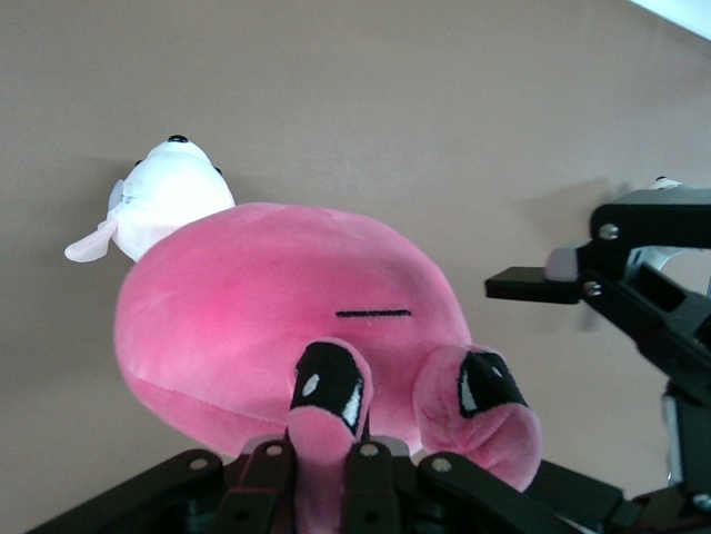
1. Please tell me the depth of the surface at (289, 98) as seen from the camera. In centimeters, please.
~52.3 cm
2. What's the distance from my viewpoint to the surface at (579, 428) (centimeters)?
~86.2 cm
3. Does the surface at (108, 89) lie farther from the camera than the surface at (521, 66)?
no
